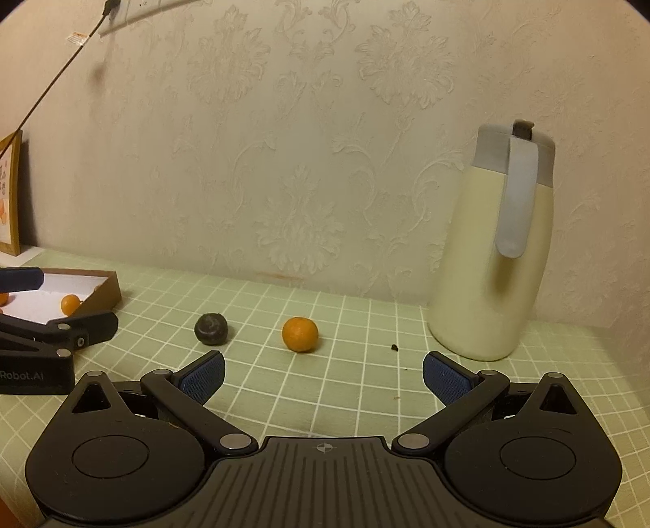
Prompt: If the dark fruit at <210, 328> started tipping sideways toward the dark crumb, which side of the dark fruit at <210, 328>, right or left as the camera sees it, would need a brace?
Response: right

Prompt: Suppose the robot picks up the dark crumb, then the dark fruit at <210, 328>. Which way does its hand move between the picks, right or left?
Response: left

